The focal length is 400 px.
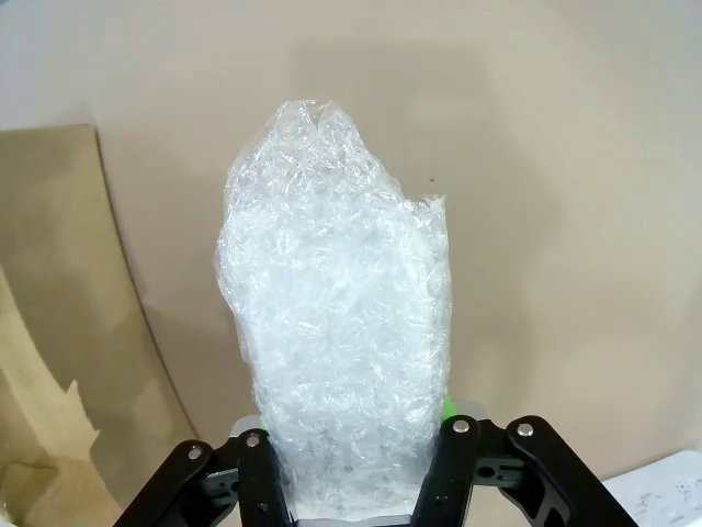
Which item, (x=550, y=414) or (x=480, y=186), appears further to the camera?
(x=550, y=414)

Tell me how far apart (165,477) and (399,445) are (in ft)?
0.21

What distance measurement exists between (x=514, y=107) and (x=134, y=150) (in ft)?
0.58

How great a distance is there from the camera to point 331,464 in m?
0.10

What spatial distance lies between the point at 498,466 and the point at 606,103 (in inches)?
6.29

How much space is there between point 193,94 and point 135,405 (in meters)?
0.15

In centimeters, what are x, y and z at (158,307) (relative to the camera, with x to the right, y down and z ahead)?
(-10.4, 2.0, 19.3)

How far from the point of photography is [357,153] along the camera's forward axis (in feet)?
0.29

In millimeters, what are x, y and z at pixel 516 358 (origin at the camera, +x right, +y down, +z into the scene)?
(82, 45, 189)

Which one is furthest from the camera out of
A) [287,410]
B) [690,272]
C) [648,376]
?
[648,376]

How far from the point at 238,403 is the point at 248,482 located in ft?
0.45

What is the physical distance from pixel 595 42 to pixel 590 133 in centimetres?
4.5

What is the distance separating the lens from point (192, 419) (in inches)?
8.48

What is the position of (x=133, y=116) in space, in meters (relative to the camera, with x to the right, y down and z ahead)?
(-0.108, -0.074, 0.164)

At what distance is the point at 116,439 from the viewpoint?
14.7 cm

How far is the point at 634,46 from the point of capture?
0.14 meters

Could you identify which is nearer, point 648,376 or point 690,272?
point 690,272

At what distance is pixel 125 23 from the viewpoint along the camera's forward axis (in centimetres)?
14.9

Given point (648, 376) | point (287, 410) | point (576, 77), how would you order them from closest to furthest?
point (287, 410) < point (576, 77) < point (648, 376)

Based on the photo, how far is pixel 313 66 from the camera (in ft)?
0.50

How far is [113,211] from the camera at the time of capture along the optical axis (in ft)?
0.59

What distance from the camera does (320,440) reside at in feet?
0.33
